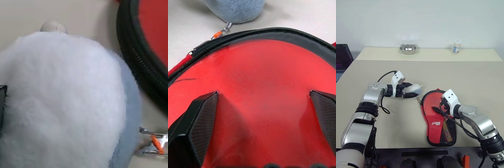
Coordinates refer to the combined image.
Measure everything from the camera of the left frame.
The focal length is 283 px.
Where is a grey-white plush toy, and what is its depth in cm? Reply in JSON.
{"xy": [65, 113], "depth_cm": 8.7}
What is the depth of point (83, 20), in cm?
20.4
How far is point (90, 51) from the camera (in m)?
0.099
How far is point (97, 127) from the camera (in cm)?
8.6
